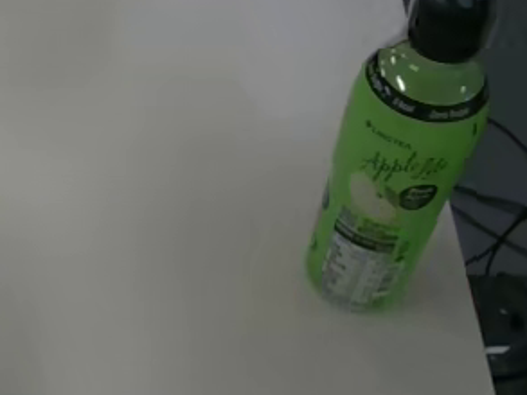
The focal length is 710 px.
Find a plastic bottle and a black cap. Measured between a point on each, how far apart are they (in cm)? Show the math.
Plastic bottle: pixel (414, 121), depth ≈ 30.5 cm
Black cap: pixel (443, 20), depth ≈ 28.0 cm
Difference in the image plane ≈ 3.5 cm
Depth difference = 30.5 - 28.0 = 2.5 cm
Straight-line distance = √(difference in the image plane² + depth difference²) = √(3.5² + 2.5²) = 4.3 cm
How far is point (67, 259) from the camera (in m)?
0.453
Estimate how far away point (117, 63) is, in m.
0.553
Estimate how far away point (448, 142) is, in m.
0.311
